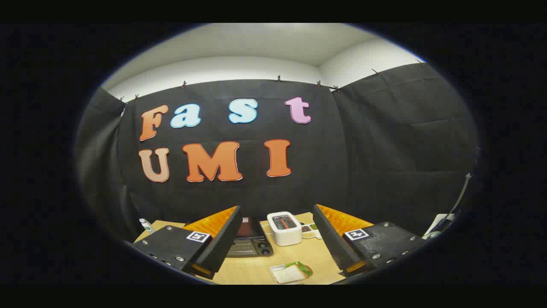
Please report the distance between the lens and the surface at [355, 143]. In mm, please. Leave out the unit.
1147
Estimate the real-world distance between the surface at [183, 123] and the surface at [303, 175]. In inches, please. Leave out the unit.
41.8
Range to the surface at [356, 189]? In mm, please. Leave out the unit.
1061
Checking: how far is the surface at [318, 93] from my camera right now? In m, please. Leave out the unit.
1.312
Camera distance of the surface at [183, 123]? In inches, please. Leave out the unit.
35.2
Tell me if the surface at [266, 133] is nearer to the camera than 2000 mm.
Yes.
